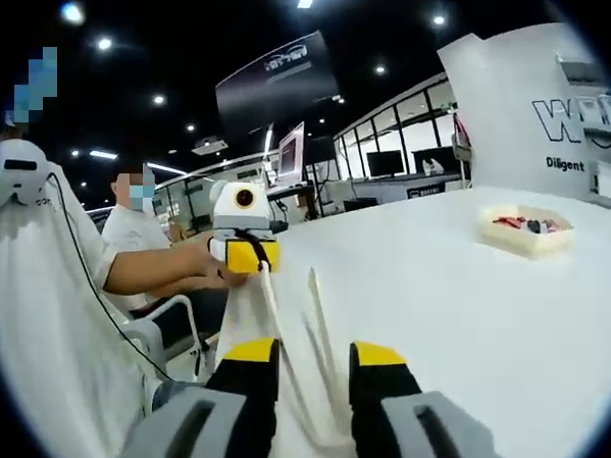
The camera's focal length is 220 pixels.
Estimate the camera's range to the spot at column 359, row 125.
approx. 201.9 inches

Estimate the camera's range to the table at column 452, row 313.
approx. 5.8 inches

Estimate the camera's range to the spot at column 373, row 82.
approx. 131.0 inches

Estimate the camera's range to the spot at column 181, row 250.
approx. 13.7 inches

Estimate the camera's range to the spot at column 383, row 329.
approx. 6.2 inches

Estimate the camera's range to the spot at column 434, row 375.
approx. 3.8 inches

